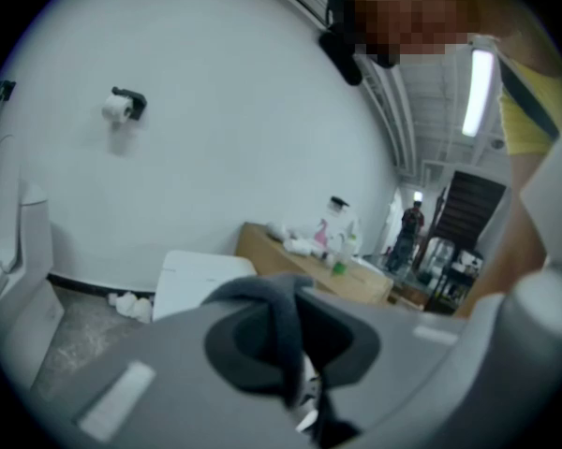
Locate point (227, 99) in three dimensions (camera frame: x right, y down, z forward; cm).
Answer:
(-29.2, -66.2, 57.4)

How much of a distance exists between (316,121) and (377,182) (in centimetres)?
174.3

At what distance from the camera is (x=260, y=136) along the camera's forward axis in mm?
758

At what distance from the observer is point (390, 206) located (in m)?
2.939

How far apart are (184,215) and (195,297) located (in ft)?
1.531

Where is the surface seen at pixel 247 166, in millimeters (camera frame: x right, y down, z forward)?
(-196, -342, 780)

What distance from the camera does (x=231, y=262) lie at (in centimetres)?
64.4

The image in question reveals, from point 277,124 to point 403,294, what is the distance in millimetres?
3057

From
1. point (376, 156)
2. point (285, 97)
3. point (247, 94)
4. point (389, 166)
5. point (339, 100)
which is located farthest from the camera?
point (389, 166)

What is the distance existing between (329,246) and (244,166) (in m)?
0.876

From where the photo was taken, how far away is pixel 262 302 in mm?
81

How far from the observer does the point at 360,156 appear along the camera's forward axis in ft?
4.808

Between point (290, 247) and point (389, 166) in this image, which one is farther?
point (389, 166)

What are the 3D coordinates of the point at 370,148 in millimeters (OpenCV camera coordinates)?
(1211, -1034, 1569)

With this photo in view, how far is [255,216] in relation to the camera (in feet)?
3.028

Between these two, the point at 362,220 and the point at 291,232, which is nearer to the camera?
the point at 291,232

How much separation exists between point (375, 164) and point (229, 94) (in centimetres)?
208.8

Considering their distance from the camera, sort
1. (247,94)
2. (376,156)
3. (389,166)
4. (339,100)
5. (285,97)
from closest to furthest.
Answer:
1. (247,94)
2. (285,97)
3. (339,100)
4. (376,156)
5. (389,166)

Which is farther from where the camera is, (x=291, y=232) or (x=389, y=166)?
(x=389, y=166)

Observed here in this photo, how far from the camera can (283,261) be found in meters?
0.553

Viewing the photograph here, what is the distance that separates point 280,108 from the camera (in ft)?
2.483

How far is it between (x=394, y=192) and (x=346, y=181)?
104.26 inches

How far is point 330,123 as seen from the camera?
3.384 feet
